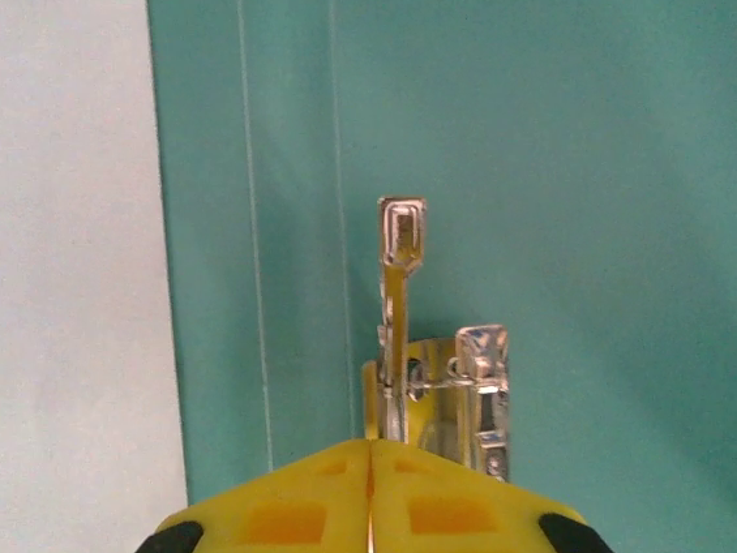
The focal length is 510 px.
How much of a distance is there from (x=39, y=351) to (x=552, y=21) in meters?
0.140

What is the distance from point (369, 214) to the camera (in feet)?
0.385

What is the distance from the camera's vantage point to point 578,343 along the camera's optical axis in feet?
0.405

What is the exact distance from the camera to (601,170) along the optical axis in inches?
4.68

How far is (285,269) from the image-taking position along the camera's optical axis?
11.8 cm

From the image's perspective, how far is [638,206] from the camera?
12.0 centimetres

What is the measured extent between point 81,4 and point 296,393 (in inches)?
3.88

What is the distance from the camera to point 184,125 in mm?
114

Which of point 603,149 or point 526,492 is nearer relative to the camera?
point 526,492

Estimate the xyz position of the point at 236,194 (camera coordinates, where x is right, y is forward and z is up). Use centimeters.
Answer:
(-3.0, 11.6, 1.8)

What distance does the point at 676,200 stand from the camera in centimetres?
12.1

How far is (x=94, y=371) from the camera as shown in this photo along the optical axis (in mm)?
119

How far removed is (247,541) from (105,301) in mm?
77

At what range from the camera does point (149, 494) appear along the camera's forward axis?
12.3 cm

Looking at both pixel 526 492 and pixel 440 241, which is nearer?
pixel 526 492

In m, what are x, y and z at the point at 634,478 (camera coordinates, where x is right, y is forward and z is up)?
(0.066, 0.128, -0.050)

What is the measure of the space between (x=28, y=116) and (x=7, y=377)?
0.060 m

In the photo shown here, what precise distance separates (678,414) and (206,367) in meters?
0.115

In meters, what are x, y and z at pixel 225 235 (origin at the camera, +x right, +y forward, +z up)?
(-0.033, 0.117, 0.009)

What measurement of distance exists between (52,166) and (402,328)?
0.086 m

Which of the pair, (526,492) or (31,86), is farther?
(31,86)
